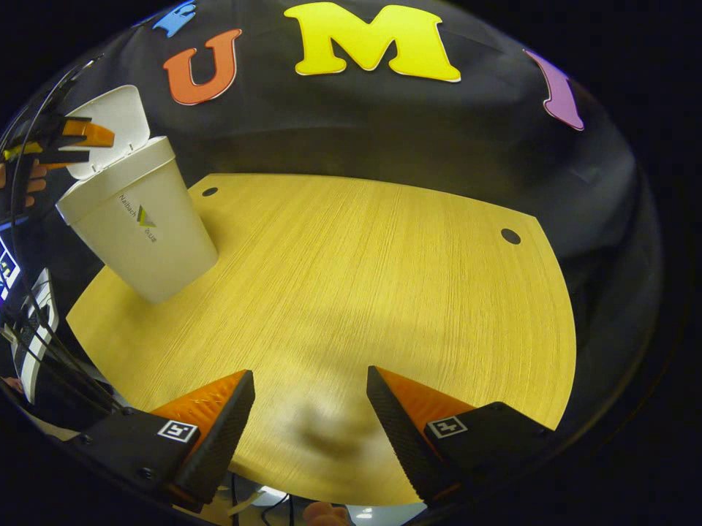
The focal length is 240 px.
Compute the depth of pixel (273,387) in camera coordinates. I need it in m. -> 0.243 m
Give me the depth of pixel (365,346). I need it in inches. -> 11.4 in
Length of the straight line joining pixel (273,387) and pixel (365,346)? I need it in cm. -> 13.4 cm
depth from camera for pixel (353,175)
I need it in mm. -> 593 mm
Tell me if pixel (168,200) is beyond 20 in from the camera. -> No
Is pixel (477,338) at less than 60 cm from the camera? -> Yes
